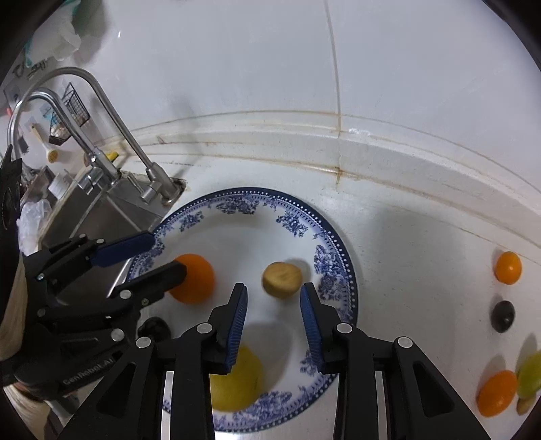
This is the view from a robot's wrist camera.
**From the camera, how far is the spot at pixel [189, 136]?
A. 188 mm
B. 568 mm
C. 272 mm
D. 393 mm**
C.

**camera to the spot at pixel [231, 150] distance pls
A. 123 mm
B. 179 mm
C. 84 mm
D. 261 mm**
D.

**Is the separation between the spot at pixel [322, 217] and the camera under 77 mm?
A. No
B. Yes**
A.

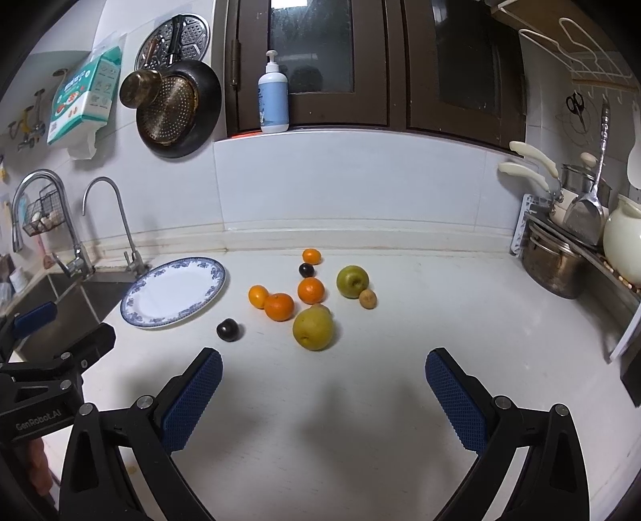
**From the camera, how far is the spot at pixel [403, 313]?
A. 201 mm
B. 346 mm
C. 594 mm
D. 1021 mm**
B.

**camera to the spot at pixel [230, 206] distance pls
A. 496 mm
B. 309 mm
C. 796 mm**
A.

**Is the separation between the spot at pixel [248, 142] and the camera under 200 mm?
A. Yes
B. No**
B.

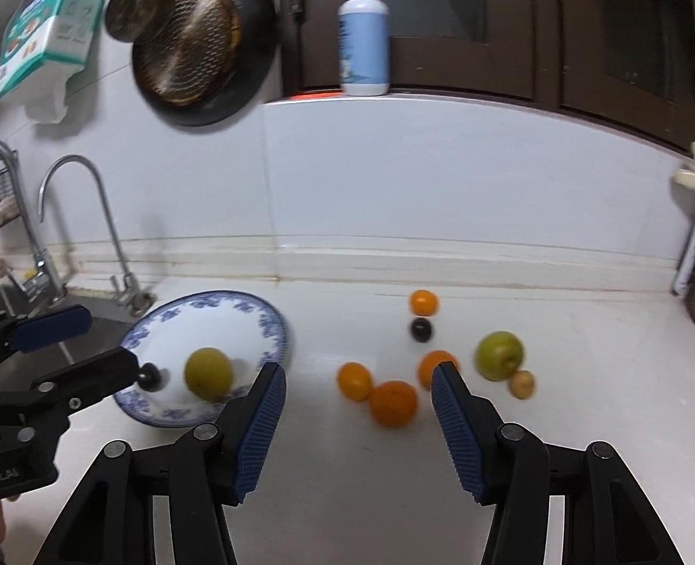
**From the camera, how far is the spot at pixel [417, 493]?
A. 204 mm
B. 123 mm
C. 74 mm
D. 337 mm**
A.

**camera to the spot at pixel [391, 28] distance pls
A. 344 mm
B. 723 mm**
A.

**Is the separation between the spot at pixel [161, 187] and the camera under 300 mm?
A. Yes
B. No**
B.

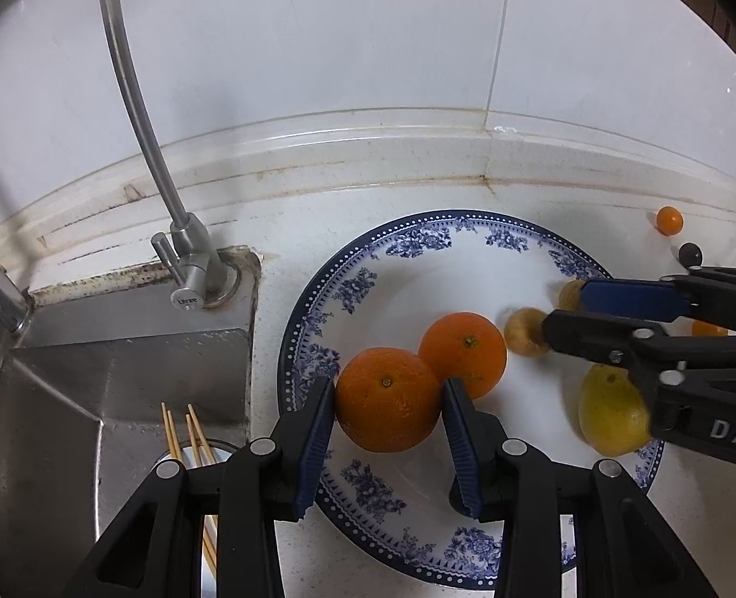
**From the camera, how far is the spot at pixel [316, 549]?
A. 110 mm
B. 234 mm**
A.

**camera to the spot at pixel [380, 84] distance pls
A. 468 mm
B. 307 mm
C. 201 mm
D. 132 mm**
C.

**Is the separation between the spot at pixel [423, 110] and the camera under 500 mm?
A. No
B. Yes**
B.

